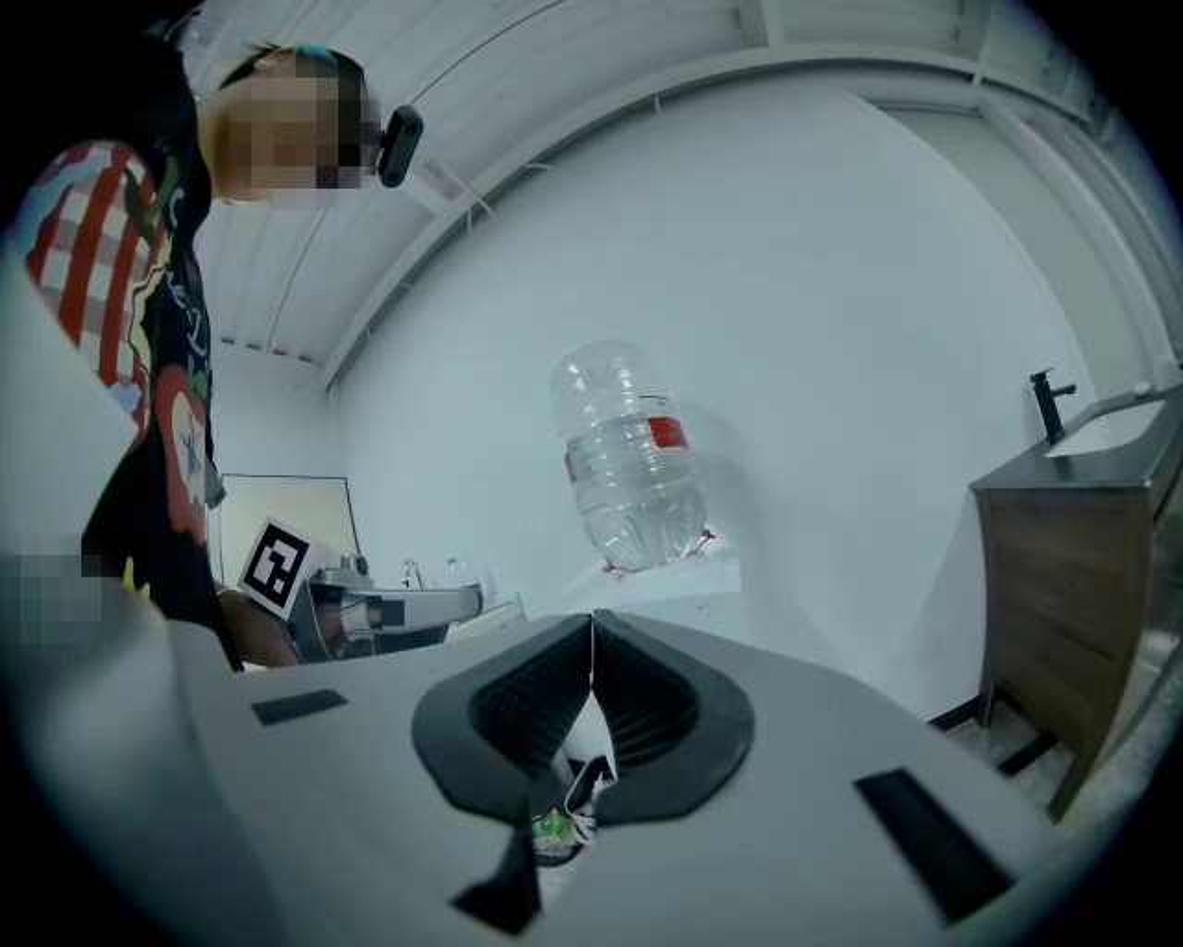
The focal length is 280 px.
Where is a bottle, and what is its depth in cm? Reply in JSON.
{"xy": [631, 468], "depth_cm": 46.1}
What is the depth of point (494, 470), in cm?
100.5
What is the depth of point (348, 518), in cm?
158.5
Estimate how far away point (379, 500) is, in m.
1.427
